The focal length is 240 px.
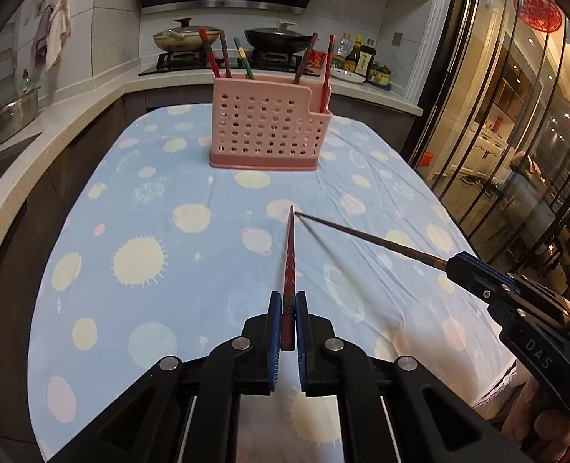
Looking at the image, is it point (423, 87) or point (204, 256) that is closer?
point (204, 256)

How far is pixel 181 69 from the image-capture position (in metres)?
0.697

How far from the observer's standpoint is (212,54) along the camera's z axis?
228 millimetres

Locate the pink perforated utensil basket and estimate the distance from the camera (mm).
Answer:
(268, 129), 325 mm

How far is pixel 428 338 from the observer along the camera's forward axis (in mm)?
214

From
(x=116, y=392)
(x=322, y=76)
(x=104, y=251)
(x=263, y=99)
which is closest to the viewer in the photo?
(x=116, y=392)

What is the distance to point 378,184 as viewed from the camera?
409mm

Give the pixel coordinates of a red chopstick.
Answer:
(289, 256)

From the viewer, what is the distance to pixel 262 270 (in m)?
0.245

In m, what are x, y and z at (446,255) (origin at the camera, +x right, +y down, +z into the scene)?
(0.262, 0.038, 0.317)

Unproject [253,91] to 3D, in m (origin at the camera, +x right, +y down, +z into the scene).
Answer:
(-0.042, -0.188, 0.276)

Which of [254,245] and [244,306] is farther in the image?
[254,245]

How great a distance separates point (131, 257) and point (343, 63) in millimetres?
1384

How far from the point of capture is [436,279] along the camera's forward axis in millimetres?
278

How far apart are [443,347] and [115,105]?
3.306ft

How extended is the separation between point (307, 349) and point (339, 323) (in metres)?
0.156

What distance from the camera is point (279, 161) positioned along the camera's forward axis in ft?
1.218

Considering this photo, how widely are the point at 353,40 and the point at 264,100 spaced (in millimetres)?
1269

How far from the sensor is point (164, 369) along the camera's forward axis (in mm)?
63
